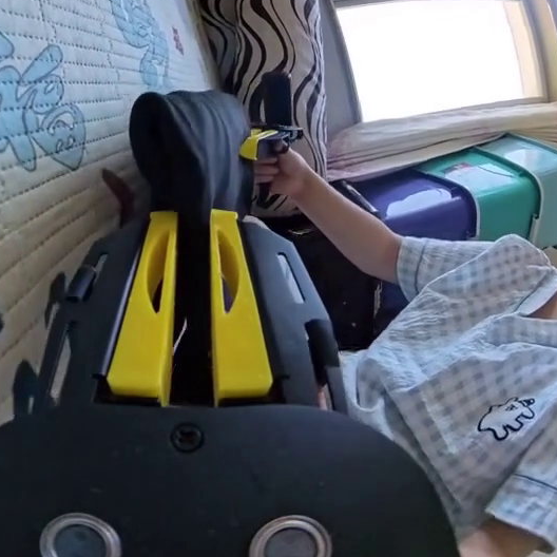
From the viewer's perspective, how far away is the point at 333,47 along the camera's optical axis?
1.196 metres

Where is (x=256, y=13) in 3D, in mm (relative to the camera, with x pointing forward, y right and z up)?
(681, -13, 807)

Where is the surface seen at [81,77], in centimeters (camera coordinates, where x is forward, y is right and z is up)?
(14.9, -14.0, 14.5)

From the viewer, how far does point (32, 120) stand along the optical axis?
10.9 cm

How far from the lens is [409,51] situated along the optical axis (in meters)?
1.408

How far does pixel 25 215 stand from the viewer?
4.44 inches

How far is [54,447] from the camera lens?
42 millimetres

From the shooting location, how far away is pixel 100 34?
163 millimetres

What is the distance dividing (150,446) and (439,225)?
115.5 cm

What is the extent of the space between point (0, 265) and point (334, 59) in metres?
1.610

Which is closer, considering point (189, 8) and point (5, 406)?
point (5, 406)

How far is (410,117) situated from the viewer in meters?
1.388

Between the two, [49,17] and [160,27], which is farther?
[160,27]

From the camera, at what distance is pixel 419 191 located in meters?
1.132

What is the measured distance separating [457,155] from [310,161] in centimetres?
88.8

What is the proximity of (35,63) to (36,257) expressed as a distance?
0.397ft

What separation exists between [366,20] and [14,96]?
1.954 metres

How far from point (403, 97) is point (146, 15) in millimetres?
1732

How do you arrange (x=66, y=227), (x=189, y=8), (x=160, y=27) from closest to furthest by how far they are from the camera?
(x=66, y=227) < (x=160, y=27) < (x=189, y=8)

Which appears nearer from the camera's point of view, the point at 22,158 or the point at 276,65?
the point at 22,158

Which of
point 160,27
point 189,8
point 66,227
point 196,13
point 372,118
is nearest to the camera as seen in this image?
point 66,227

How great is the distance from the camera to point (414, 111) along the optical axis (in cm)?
156.4

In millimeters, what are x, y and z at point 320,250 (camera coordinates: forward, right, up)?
(985, 138, 87)
